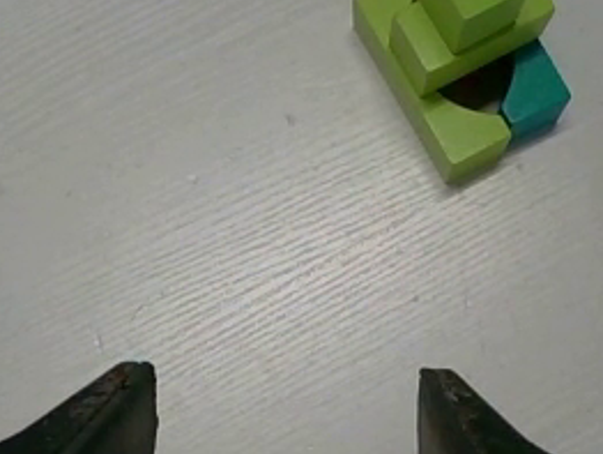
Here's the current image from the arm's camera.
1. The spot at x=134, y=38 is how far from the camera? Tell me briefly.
Maybe 369 millimetres.
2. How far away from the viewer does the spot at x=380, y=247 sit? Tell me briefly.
Roughly 343 millimetres.
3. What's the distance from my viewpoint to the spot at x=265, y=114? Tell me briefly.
Roughly 358 millimetres from the viewpoint.
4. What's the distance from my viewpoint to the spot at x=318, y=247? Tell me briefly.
I'd estimate 344 millimetres.
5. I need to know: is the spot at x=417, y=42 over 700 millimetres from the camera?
No
